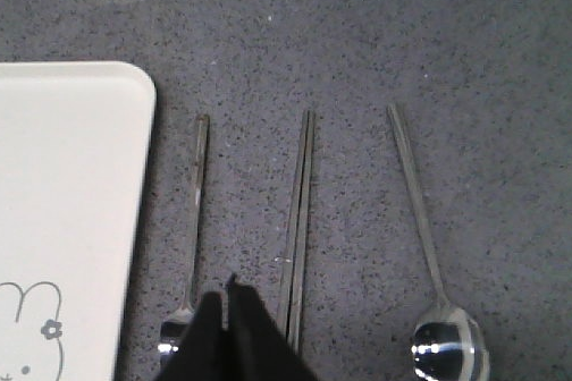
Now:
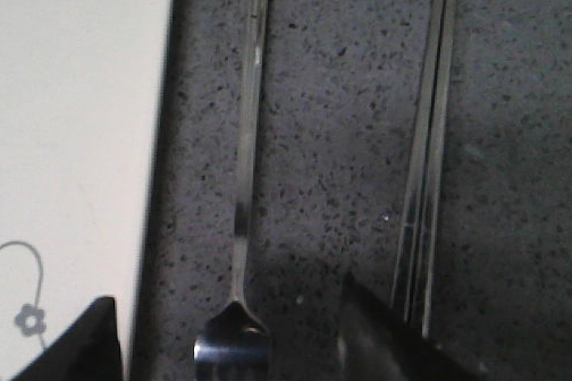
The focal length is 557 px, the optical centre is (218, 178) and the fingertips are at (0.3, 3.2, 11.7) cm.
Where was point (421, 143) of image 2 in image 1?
[294, 217]
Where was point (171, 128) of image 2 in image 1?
[147, 213]
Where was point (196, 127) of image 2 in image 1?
[163, 212]
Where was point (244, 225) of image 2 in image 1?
[191, 267]
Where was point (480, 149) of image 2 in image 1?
[329, 220]
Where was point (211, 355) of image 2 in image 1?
[168, 344]
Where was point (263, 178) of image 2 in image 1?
[204, 240]
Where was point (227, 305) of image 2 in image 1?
[179, 314]
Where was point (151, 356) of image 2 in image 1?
[131, 348]
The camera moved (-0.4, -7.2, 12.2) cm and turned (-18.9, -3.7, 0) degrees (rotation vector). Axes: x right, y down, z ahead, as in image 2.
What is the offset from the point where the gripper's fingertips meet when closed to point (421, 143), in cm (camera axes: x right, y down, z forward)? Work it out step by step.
Match in image 1: (294, 217)
Lens distortion: small
With the camera's turn undone = (294, 217) rotated by (18.9, 3.7, 0) degrees = (334, 29)
Parallax in y = 29 - 143 = -114 px
Pixels from centre = 29 - 178 = -149 px
Depth = (focal length · move down - pixels from centre · move ahead) / parallax = (557 · (-7.2) - (-149) · 12.2) / (-114) = (-4010.4 - (-1817.8)) / (-114) = -2192.6 / (-114) = 19.2 cm
Right of the camera = (x - centre x) · depth / focal length = (421 - 218) · 19.2 / 557 = 7.0 cm
Down from the camera = (y - centre y) · depth / focal length = (143 - 178) · 19.2 / 557 = -1.2 cm
Offset = (right, down, depth) - fingertips = (7.0, -1.2, 19.2) - (0.3, 3.2, 11.7) = (6.7, -4.4, 7.5) cm
Is that point where the fingertips would close? no
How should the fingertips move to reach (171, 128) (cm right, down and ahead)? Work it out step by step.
Match in image 1: (147, 213)
Lens distortion: small
With the camera's turn undone = (147, 213) rotated by (18.9, 3.7, 0) degrees = (182, 26)
Parallax in y = 26 - 128 = -102 px
Pixels from centre = 26 - 178 = -152 px
Depth = (focal length · move down - pixels from centre · move ahead) / parallax = (557 · (-7.2) - (-152) · 12.2) / (-102) = (-4010.4 - (-1854.4)) / (-102) = -2156 / (-102) = 21.1 cm
Right of the camera = (x - centre x) · depth / focal length = (171 - 218) · 21.1 / 557 = -1.8 cm
Down from the camera = (y - centre y) · depth / focal length = (128 - 178) · 21.1 / 557 = -1.9 cm
Offset = (right, down, depth) - fingertips = (-1.8, -1.9, 21.1) - (0.3, 3.2, 11.7) = (-2.1, -5.1, 9.4) cm
Is that point where the fingertips would close? no
